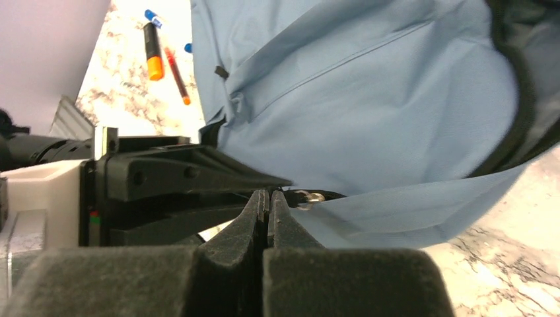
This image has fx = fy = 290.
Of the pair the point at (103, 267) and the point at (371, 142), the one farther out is the point at (371, 142).
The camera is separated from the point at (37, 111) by 639 millimeters.
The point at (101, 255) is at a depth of 34 millimeters.
